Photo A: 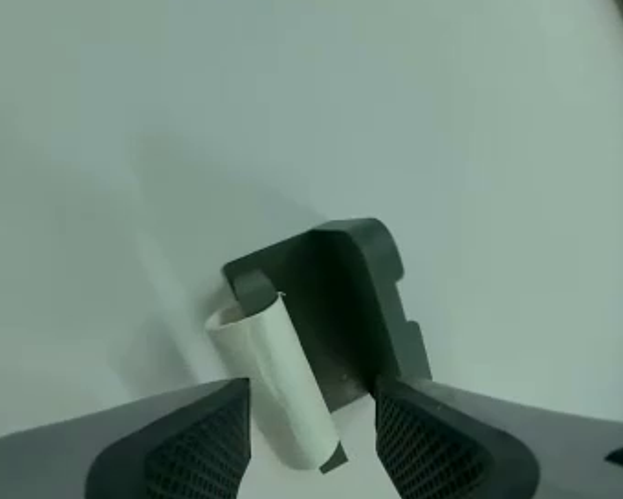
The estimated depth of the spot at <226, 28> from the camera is 19.8 centimetres.
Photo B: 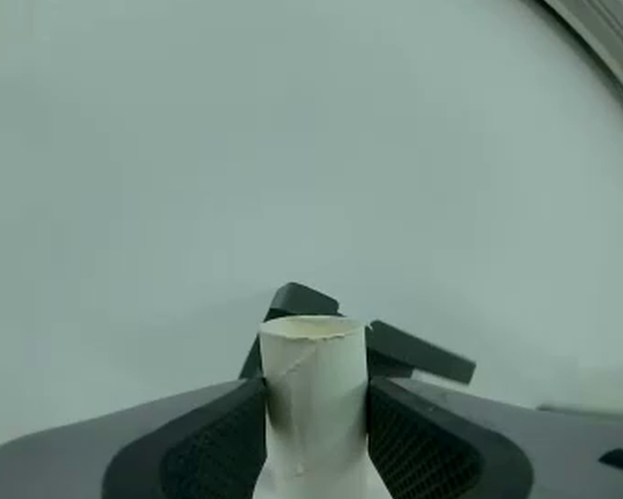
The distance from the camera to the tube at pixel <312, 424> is 10.0 centimetres.
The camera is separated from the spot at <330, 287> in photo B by 27.3 centimetres.
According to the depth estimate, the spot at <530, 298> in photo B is 31.5 centimetres from the camera.
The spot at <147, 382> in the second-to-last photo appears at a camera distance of 20.0 centimetres.
